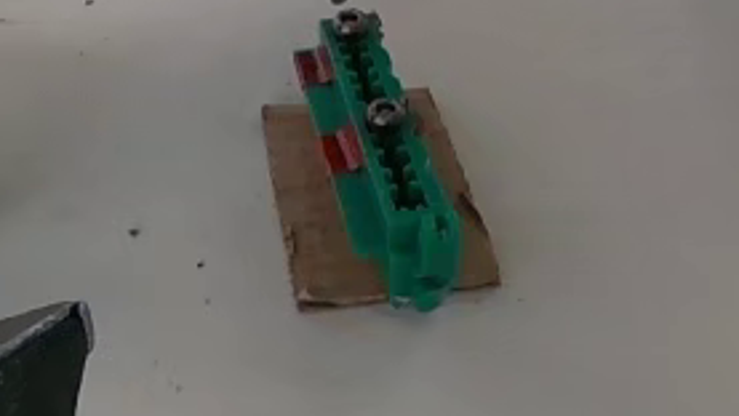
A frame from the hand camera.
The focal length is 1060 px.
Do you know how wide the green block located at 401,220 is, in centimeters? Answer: roughly 1.4cm
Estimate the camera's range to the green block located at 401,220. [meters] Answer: It's 0.131m away.
